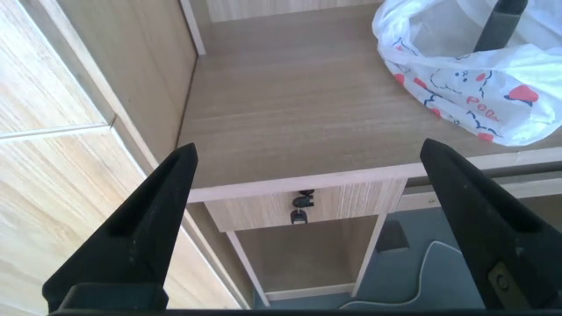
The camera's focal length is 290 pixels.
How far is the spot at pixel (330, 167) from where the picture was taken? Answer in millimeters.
366 millimeters
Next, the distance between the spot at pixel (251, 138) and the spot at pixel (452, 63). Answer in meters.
0.277 meters
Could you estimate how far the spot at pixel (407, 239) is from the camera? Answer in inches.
40.9 inches
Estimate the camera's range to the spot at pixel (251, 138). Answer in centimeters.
40.9 centimeters
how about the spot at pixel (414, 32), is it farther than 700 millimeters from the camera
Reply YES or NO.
NO
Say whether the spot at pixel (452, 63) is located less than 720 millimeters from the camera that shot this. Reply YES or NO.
YES
